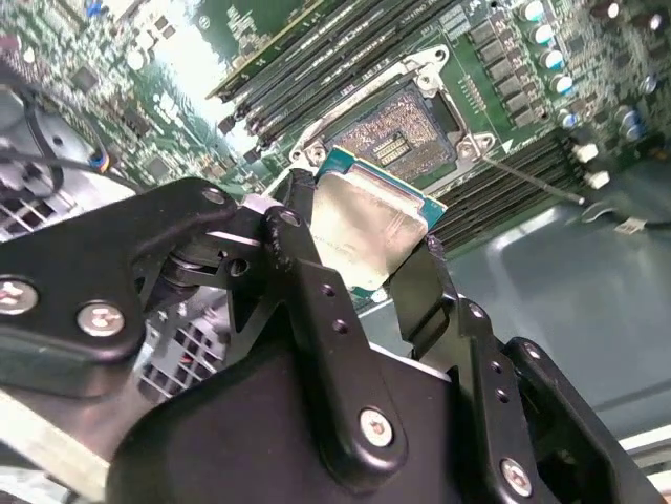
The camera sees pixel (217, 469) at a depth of 5.3 cm.
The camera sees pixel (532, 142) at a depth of 23.6 cm.
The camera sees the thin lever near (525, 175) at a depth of 24.6 cm.
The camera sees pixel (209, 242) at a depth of 9.8 cm.
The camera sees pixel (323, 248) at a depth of 14.9 cm.
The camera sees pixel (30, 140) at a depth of 24.0 cm.
